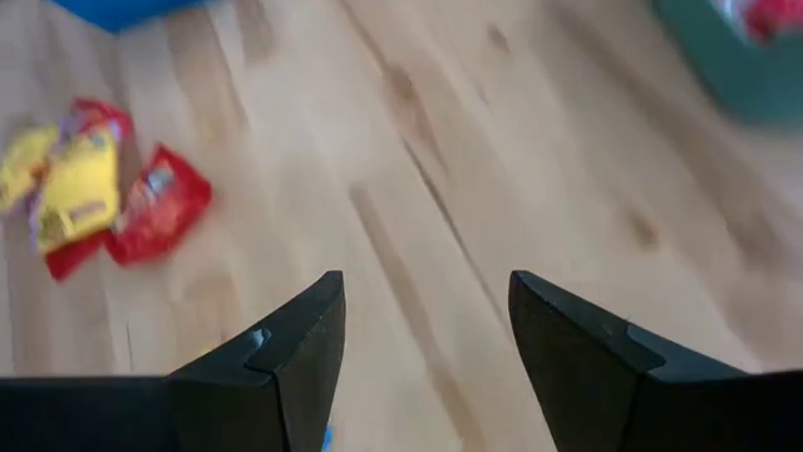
the red packet at (171, 190) z distance from camera (millimeters) ... 267
the red packet at (171, 190) left or right of hand ... left
